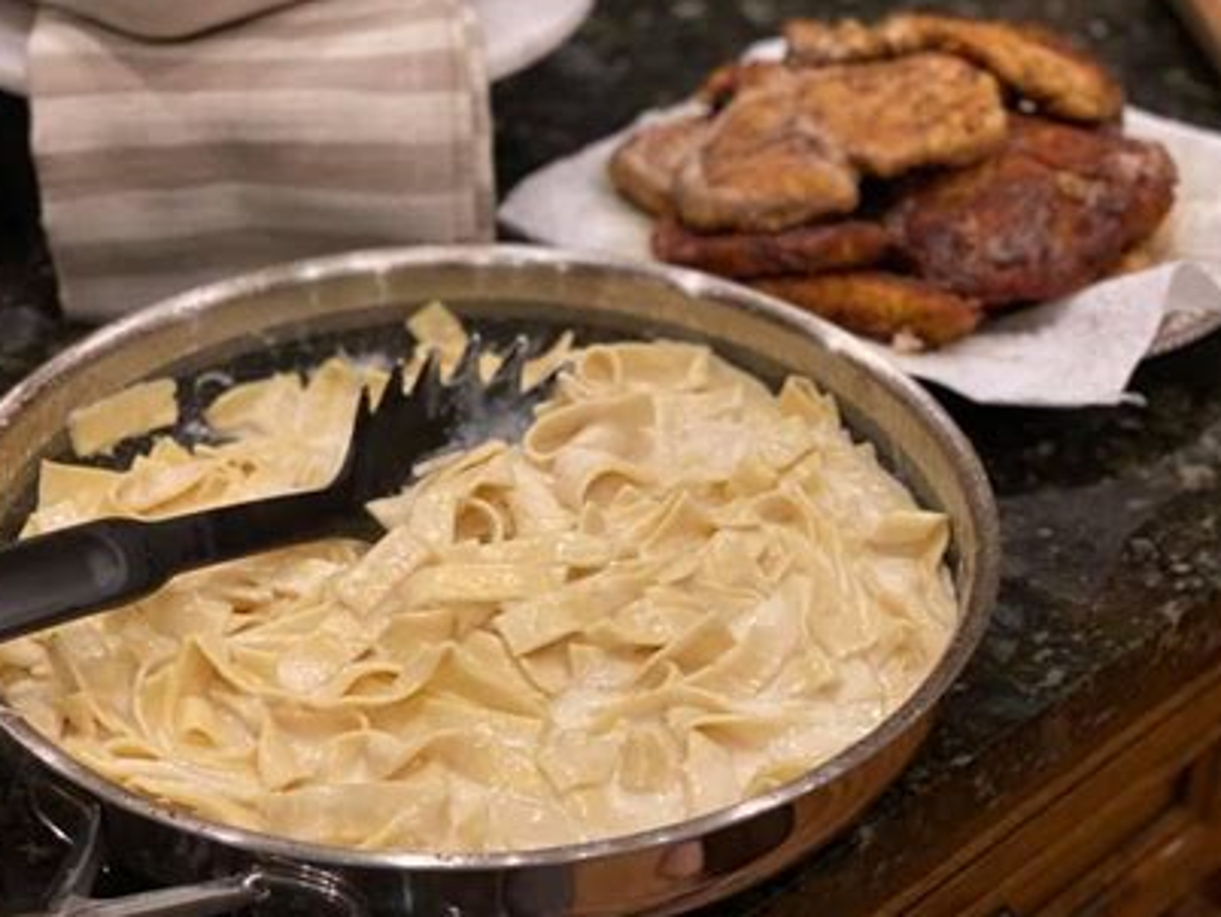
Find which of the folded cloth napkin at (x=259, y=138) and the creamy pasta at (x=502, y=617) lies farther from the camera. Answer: folded cloth napkin
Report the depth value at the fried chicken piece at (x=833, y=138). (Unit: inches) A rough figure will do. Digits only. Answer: 46
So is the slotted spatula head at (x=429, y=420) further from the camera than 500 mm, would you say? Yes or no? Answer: yes
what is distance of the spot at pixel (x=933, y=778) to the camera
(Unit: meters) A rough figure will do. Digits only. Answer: 0.99
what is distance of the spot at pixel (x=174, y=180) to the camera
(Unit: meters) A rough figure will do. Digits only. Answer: 1.14
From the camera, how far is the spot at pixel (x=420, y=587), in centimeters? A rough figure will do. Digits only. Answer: 98
